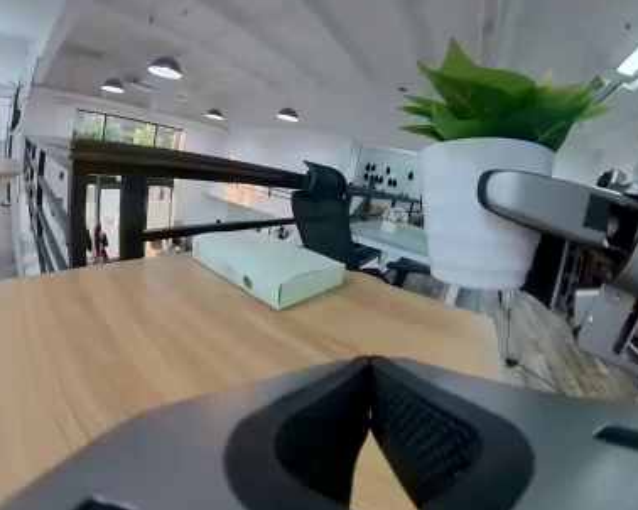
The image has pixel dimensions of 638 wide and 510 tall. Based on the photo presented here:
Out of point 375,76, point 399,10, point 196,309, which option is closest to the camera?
point 196,309

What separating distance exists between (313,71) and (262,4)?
222.5 centimetres

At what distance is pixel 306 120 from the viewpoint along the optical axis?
5.881 meters

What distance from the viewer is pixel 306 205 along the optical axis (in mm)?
1064

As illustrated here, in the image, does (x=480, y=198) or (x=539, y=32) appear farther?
(x=539, y=32)

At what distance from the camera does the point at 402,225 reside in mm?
1972

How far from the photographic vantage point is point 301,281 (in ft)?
1.709

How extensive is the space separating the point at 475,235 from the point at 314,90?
268.44 inches

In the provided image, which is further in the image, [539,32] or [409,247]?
[539,32]

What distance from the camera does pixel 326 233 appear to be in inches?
45.61

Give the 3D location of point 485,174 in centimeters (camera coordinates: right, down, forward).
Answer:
(10.1, -4.9, 13.0)

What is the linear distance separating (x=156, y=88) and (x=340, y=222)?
6.611 m

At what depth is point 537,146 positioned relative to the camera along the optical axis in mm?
112

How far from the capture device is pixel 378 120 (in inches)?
203.73

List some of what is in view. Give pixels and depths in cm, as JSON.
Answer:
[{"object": "pot", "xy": [480, 211], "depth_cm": 14.1}]

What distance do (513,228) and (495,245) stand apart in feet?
0.056

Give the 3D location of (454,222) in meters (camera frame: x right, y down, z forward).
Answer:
(0.093, -0.022, 0.157)

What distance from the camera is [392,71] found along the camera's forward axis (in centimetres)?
427.4
